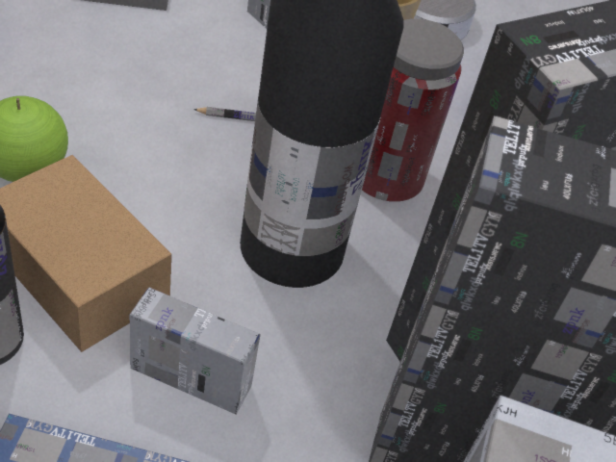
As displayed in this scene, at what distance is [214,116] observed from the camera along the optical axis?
0.86 metres

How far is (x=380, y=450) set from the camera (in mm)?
604

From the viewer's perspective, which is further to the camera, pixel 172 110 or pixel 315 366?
pixel 172 110

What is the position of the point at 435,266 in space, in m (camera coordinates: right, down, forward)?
(0.086, 0.024, 0.619)

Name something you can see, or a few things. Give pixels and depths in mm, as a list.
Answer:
- jar (414, 110): 731 mm

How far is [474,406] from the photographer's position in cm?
54.2

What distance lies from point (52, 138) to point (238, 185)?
0.533ft

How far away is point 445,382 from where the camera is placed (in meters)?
0.53

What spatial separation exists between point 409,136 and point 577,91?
0.930 feet

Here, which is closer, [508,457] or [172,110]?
[508,457]

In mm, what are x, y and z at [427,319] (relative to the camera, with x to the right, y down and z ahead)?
(65, 48, 497)

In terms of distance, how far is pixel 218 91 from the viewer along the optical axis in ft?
2.90

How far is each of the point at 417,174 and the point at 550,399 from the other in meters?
0.31

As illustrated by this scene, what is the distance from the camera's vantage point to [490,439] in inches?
17.66

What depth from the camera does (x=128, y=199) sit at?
0.78 metres

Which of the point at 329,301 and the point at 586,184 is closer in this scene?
the point at 586,184

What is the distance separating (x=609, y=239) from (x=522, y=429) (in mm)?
104

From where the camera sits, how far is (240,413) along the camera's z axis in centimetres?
65.6
